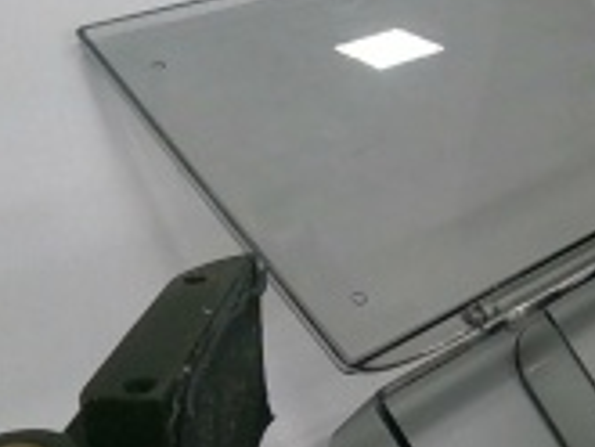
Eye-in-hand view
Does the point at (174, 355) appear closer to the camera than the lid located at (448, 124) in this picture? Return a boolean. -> True
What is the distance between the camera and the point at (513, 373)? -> 20.4 centimetres
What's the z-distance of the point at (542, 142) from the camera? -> 24.9 centimetres
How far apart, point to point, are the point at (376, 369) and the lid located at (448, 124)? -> 11.5 centimetres
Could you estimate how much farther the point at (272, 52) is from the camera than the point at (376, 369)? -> 8.9 centimetres
